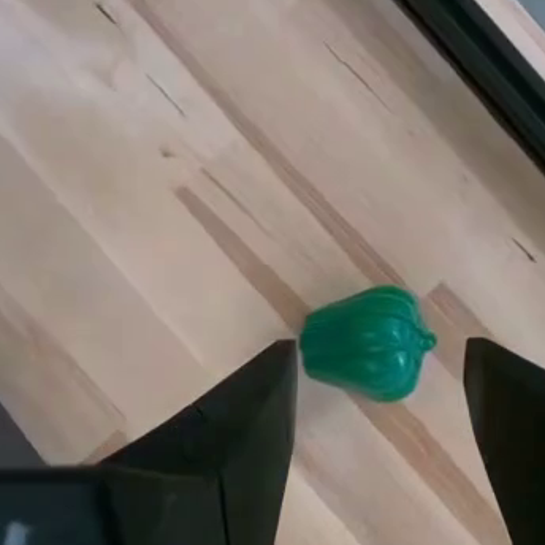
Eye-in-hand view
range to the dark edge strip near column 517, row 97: 9 in
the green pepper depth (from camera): 8 in
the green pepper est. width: 2 in
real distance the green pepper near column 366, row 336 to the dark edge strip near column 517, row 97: 5 in
